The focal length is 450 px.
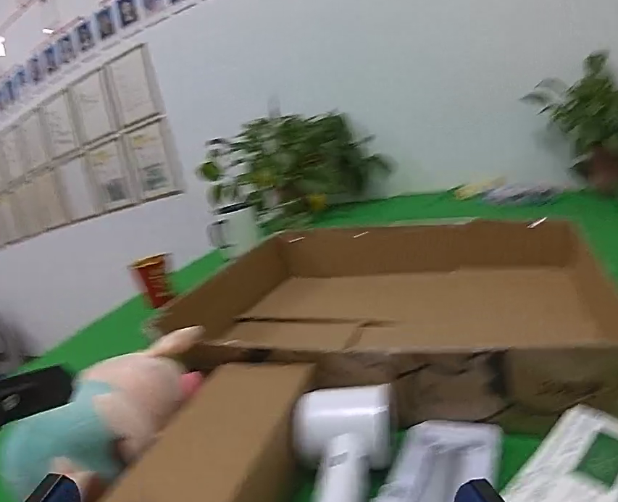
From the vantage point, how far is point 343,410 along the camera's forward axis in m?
0.266

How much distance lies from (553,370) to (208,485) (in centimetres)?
21.5

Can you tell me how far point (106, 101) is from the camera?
65.58 inches

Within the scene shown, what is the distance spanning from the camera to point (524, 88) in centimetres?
113.0

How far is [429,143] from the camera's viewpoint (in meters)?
1.294

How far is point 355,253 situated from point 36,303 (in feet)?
7.702

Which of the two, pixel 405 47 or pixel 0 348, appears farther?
pixel 0 348

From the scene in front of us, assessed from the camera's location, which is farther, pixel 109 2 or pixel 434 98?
pixel 109 2

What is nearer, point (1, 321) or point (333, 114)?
point (333, 114)

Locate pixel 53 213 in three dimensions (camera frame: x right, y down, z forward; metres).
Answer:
(-1.273, -0.246, 1.990)

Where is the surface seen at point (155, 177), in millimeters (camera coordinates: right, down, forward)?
(-604, -312, 1700)

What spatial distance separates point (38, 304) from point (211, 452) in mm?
2560

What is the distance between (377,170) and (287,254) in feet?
2.555

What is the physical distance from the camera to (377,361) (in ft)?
0.929

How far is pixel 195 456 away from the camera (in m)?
0.232

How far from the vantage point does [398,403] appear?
28.6 cm

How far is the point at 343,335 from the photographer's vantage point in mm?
479

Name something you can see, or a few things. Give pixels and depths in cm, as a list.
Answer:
- white hair dryer (338, 484): 22.7 cm
- white tray insert (436, 484): 23.0 cm
- white product box (569, 492): 18.1 cm
